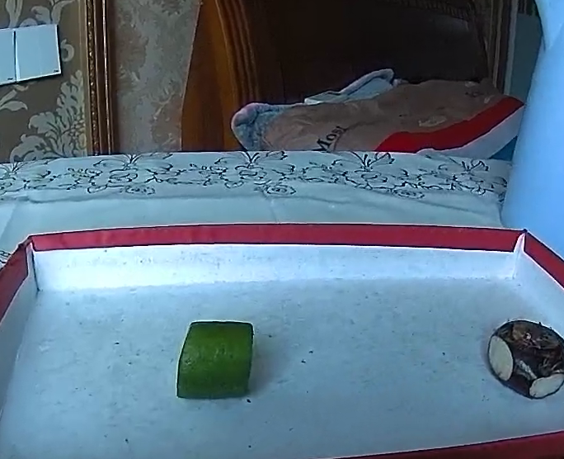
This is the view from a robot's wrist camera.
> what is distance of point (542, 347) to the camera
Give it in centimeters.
27.8 centimeters
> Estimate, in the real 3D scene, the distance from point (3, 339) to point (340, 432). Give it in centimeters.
16.3 centimeters
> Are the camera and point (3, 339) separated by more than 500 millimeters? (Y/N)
N
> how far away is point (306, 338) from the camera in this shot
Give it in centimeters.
31.2 centimeters
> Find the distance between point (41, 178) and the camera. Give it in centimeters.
56.5 centimeters
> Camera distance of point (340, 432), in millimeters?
247 millimeters
